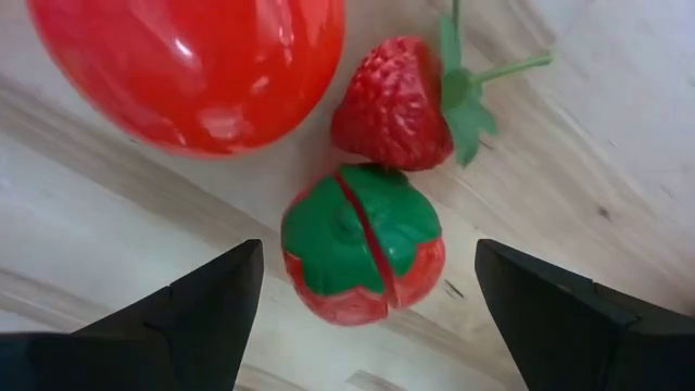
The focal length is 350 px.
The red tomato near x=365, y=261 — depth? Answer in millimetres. 83
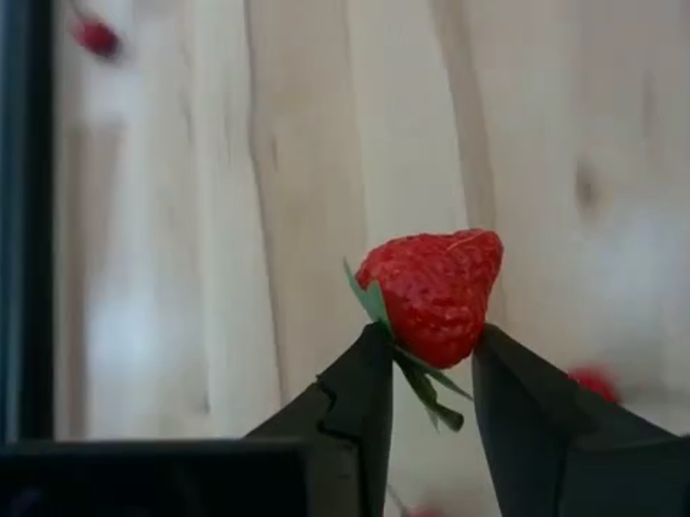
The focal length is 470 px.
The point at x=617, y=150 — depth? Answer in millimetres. 174
